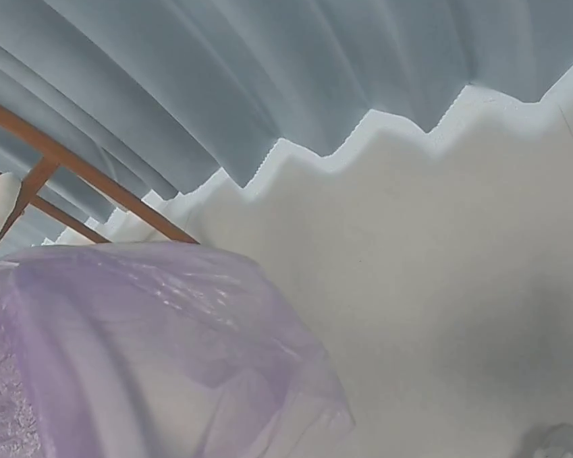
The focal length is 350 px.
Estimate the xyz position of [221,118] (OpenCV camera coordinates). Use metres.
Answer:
(-0.122, -0.226, 0.709)

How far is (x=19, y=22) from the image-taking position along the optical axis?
19.75 inches

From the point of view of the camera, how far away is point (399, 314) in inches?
19.42

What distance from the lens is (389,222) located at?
592 millimetres

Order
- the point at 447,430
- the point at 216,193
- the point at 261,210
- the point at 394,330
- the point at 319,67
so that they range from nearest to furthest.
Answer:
the point at 447,430 < the point at 394,330 < the point at 319,67 < the point at 261,210 < the point at 216,193

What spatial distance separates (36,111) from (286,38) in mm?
599

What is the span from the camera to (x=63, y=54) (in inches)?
22.55

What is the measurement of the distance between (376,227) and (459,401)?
0.295m

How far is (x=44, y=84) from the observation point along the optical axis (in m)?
0.606

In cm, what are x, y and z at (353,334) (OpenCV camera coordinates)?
(10.2, 14.6, 50.4)

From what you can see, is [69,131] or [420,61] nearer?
[420,61]

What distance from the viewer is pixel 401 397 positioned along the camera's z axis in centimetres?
42.2

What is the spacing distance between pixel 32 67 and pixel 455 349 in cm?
85.8

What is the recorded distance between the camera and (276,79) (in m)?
0.588

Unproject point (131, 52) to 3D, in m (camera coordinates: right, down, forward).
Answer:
(-0.241, -0.319, 0.552)

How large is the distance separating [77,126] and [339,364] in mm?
716

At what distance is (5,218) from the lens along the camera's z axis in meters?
0.379

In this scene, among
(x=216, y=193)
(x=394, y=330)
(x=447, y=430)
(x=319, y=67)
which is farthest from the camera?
(x=216, y=193)

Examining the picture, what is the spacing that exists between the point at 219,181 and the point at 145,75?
35.0cm

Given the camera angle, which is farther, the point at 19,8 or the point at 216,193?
the point at 216,193

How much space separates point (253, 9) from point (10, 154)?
0.754 metres

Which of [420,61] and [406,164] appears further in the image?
[406,164]

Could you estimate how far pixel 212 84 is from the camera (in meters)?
0.675
